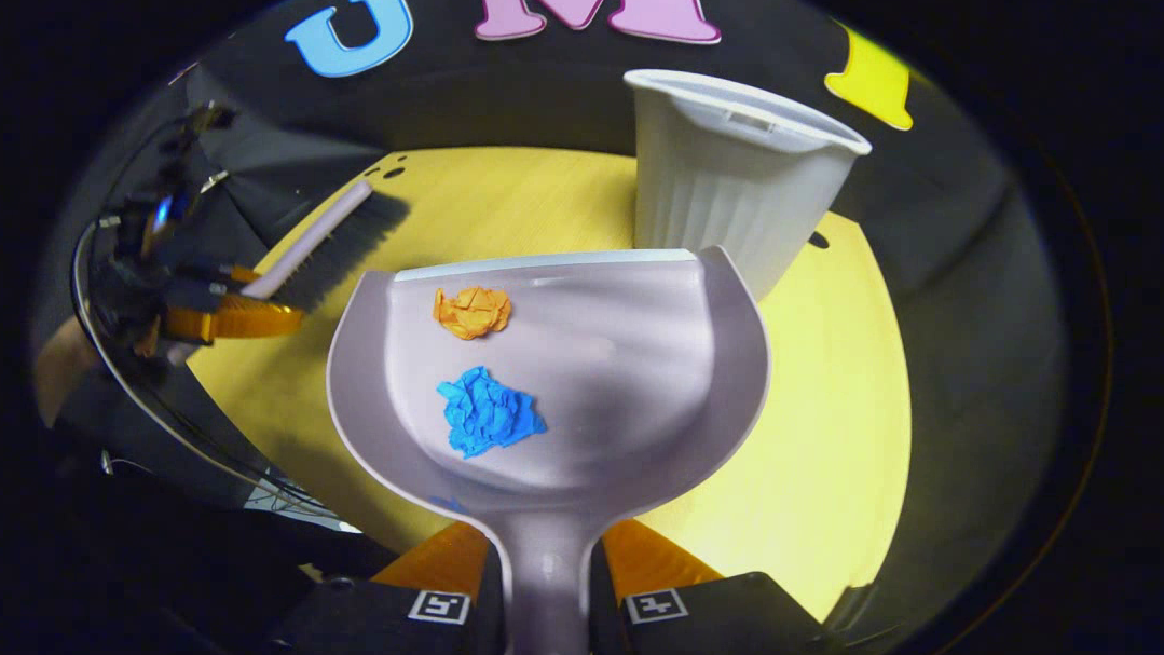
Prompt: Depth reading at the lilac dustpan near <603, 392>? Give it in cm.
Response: ~15.8 centimetres

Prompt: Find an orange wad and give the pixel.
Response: <471, 311>

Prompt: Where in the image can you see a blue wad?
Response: <487, 413>

